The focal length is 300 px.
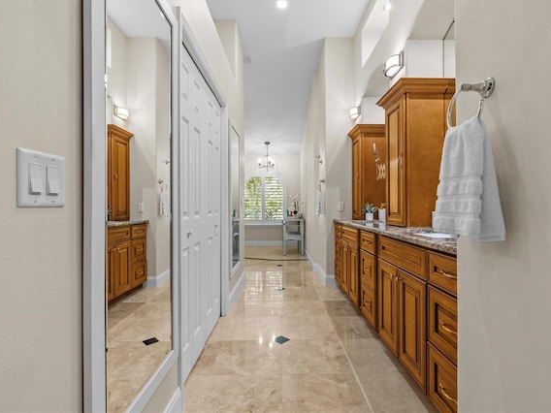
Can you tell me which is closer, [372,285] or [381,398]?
[381,398]

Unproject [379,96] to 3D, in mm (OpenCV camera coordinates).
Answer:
(1300, -1369, 3651)

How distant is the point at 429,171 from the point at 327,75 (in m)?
2.30

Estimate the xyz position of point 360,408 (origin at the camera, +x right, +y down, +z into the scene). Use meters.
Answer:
(0.45, 1.07, 1.55)

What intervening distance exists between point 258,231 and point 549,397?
27.8ft

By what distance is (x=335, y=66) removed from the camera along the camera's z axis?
4.08 meters

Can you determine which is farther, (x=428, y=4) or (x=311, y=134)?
(x=311, y=134)

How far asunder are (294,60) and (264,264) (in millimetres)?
3634

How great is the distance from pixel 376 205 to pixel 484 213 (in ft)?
9.93

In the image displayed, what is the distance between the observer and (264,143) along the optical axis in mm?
8869

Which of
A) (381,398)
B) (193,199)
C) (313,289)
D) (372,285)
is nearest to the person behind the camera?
(381,398)

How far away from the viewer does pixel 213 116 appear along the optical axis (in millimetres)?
2668

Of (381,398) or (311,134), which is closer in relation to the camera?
(381,398)

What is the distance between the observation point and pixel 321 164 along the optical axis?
4.49 metres

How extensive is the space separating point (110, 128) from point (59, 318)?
58 centimetres

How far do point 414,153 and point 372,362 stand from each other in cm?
165

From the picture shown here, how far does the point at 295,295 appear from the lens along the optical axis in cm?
363

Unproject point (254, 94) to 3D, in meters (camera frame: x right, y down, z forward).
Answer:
(-0.40, -2.19, 5.80)

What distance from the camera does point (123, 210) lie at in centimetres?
111

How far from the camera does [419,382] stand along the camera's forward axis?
1600 millimetres

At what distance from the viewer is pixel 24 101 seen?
652 millimetres

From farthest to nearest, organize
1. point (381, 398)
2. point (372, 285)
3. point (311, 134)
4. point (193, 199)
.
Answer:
point (311, 134) → point (372, 285) → point (193, 199) → point (381, 398)

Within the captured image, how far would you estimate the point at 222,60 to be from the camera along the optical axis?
2.90 m
